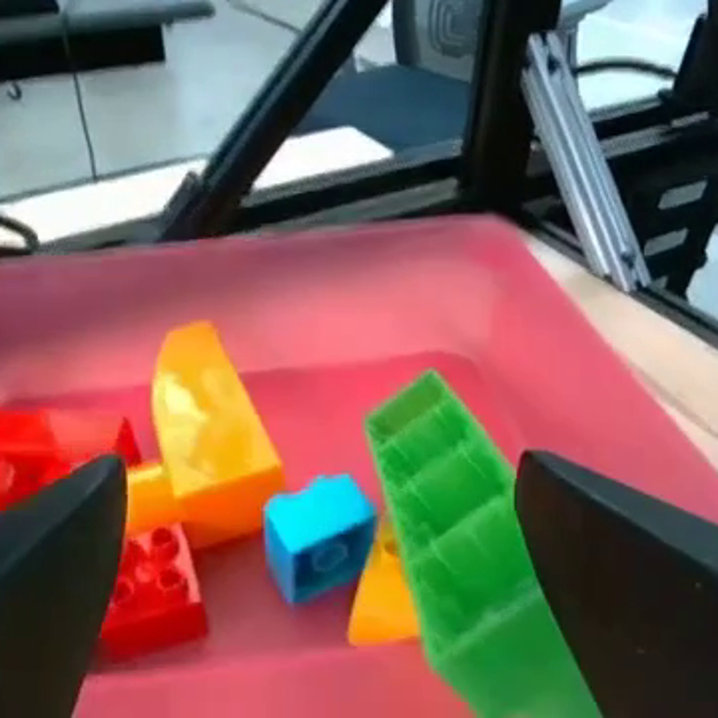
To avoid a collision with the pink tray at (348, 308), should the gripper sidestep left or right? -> left
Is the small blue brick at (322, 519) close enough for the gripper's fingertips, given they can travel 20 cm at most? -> yes
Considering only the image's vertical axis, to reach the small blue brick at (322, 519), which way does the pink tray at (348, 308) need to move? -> down
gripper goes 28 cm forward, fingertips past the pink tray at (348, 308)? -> yes
